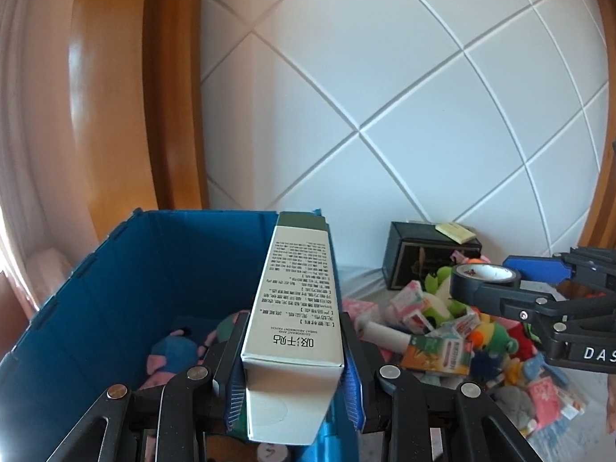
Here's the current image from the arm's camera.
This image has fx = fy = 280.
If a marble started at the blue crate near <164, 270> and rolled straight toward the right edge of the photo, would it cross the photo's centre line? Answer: yes
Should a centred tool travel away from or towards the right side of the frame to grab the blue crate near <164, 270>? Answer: away from
